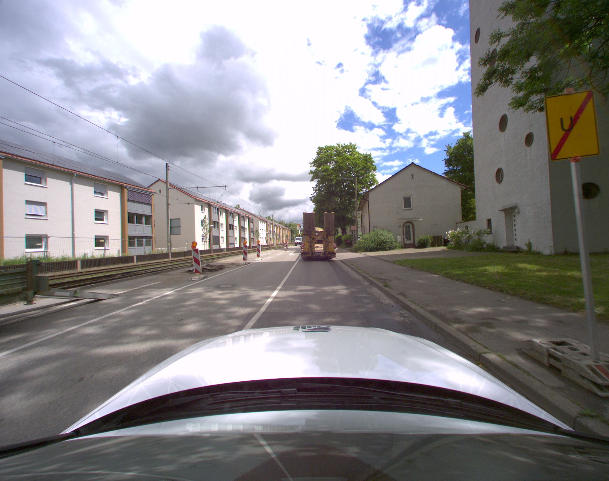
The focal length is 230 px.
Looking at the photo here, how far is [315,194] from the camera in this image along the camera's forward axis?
132 ft

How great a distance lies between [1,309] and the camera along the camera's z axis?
3.82 meters

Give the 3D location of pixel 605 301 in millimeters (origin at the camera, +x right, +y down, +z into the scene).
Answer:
(5012, 1048, 3854)

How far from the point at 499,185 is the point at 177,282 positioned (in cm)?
1928

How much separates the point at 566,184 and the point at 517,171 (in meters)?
2.99

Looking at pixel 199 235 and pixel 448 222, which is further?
pixel 199 235

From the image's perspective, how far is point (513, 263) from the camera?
8121 millimetres

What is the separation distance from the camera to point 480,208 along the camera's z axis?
1808cm

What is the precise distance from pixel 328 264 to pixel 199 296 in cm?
876

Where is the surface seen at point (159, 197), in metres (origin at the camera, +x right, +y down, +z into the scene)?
(-23.75, -6.48, 36.33)

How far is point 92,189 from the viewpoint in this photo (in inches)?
873

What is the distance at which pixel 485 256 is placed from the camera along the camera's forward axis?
38.6 ft

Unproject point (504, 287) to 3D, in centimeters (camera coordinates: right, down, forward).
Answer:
(470, 114, 548)

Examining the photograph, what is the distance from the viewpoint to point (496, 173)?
1524 cm

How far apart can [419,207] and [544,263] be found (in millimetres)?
16721

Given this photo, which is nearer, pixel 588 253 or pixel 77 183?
pixel 588 253

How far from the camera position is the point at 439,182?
2329 cm

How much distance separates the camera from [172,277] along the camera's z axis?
10.1 m

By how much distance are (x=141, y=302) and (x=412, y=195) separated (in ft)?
79.5

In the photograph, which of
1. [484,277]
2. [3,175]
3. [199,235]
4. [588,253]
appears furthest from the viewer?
[199,235]

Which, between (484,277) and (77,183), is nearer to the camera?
(484,277)

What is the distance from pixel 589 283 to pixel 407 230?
19608 mm

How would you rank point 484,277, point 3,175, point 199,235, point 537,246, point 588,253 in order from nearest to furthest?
point 484,277 < point 588,253 < point 537,246 < point 3,175 < point 199,235
